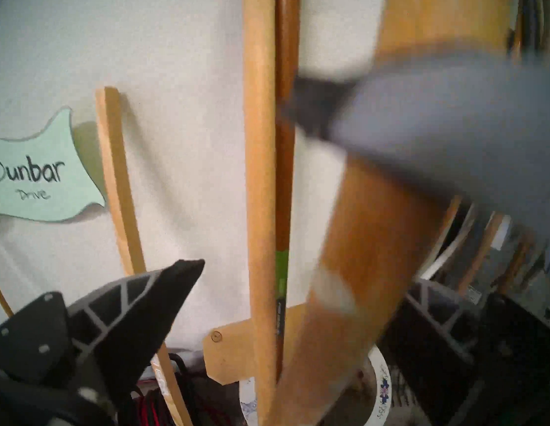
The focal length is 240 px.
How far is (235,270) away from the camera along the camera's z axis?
504 millimetres

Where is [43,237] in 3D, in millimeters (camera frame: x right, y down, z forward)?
(-368, 42, 318)

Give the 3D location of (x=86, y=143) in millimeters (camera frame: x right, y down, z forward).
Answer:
(-244, -89, 273)

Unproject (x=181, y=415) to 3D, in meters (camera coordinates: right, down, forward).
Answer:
(-0.146, 0.318, 0.326)

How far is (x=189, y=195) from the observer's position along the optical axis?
0.365m

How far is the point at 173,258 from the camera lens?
0.429m

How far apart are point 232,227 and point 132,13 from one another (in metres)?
0.341

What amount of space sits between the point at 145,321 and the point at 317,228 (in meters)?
0.454

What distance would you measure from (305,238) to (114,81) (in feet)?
1.408

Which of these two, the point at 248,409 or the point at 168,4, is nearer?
the point at 168,4

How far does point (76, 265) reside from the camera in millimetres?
368

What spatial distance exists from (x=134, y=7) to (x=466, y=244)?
0.751 meters

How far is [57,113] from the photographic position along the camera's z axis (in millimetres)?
235

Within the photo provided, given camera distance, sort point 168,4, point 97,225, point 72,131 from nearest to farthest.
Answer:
point 168,4 < point 72,131 < point 97,225

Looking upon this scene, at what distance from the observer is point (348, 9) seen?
0.280 meters

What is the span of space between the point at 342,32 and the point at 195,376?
3.328 feet

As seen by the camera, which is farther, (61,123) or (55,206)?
(55,206)

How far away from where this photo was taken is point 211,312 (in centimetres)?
56.9

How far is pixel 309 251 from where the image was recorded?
55.0 centimetres

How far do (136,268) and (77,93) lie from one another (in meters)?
0.225

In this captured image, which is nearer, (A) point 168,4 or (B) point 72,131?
(A) point 168,4

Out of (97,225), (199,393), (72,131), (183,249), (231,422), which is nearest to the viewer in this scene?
(72,131)

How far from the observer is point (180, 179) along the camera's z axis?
34.6cm
